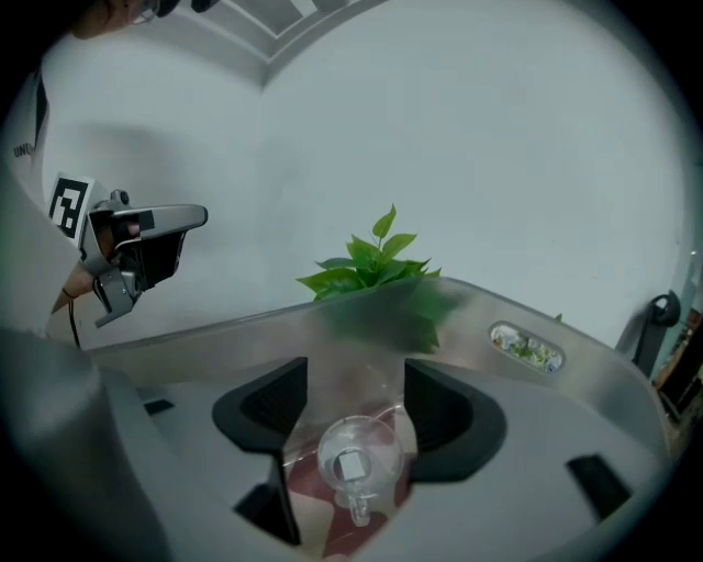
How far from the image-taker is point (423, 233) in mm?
404

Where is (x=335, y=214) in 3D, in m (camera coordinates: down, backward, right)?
(-0.189, -0.472, -0.048)

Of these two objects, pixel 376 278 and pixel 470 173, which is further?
pixel 470 173

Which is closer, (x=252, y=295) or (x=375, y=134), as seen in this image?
(x=375, y=134)

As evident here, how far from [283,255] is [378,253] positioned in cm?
46.0

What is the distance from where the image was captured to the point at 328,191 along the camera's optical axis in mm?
456

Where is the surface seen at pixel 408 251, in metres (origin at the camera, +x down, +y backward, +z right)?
(-0.071, -0.432, 0.152)

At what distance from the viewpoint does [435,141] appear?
317 millimetres

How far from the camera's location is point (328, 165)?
42.9 cm

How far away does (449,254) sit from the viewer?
39.3 centimetres

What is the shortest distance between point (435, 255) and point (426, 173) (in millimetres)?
210

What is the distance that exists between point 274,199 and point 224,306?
0.407 meters

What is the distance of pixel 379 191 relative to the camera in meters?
0.409

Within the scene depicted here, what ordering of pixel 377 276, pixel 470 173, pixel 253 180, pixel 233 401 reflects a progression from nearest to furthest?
pixel 233 401 → pixel 377 276 → pixel 470 173 → pixel 253 180

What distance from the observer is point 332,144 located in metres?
0.404

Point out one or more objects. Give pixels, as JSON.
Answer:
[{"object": "clear cup", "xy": [356, 461]}]

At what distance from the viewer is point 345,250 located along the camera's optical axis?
496mm

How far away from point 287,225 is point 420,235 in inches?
16.71
